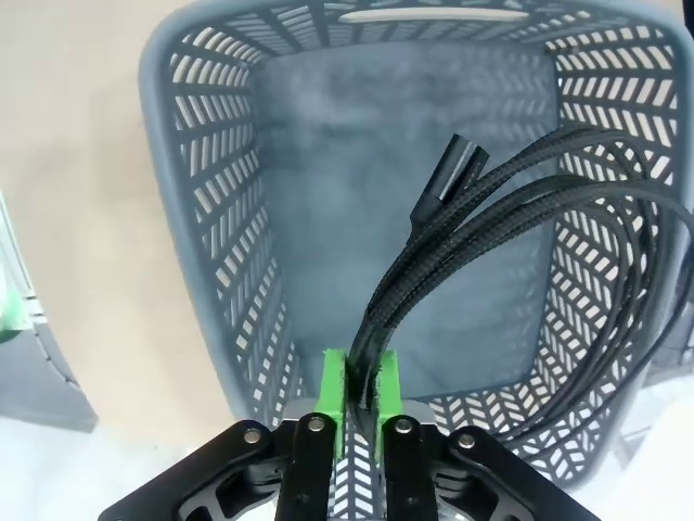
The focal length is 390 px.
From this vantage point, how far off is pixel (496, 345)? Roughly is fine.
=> 31cm
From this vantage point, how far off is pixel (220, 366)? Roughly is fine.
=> 16cm
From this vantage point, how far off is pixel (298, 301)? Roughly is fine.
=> 28cm
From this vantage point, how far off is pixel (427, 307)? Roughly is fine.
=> 29cm
